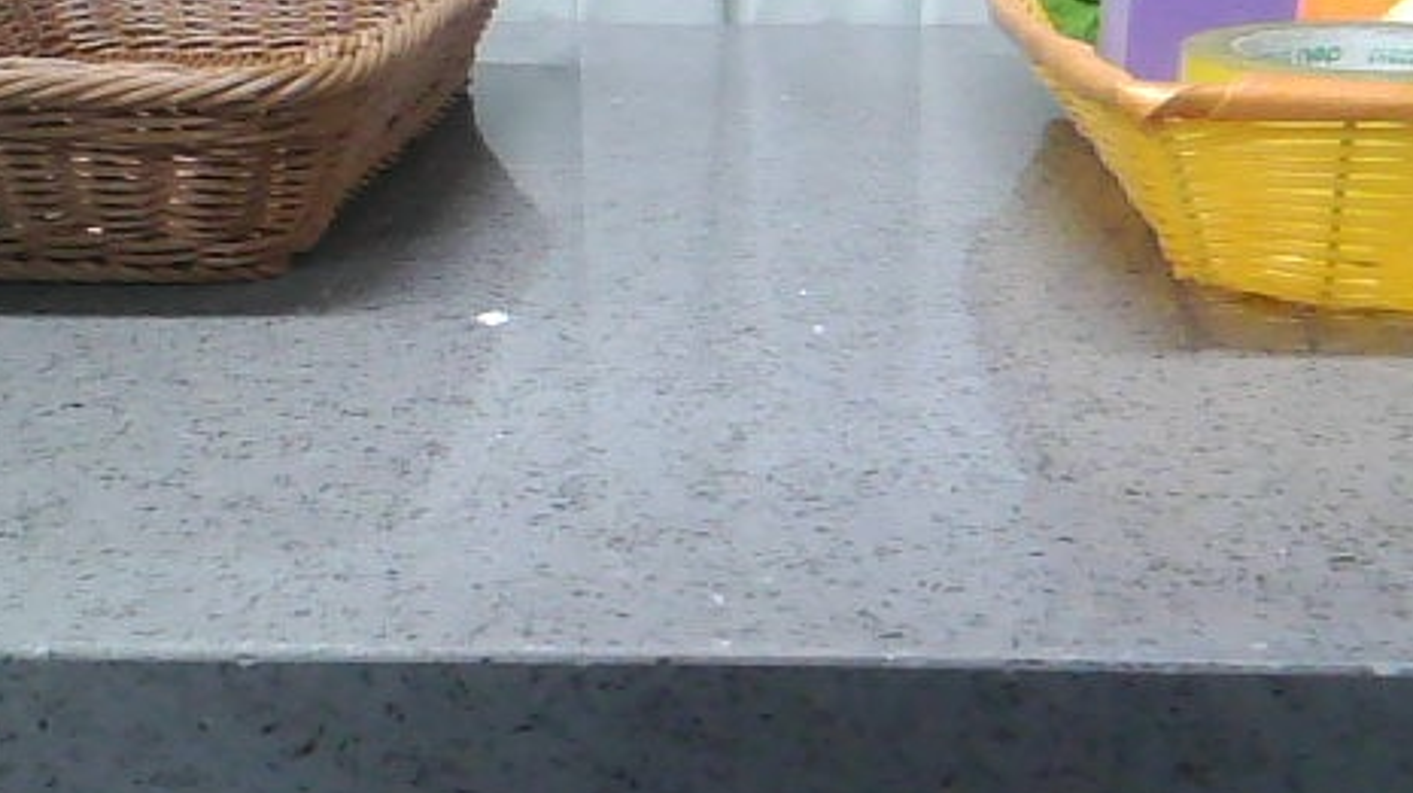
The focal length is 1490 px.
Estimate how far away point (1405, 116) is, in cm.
33.4
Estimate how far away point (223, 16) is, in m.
0.674
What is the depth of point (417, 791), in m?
0.261
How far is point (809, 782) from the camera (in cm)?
25.9
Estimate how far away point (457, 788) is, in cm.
26.1
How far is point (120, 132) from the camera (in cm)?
36.9
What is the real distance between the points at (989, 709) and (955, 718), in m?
0.006
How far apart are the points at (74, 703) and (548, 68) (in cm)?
64.3
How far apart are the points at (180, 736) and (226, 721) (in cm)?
0.9
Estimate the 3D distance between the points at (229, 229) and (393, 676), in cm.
19.3
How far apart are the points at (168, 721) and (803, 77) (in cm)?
65.6
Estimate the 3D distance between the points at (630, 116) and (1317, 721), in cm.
66.6
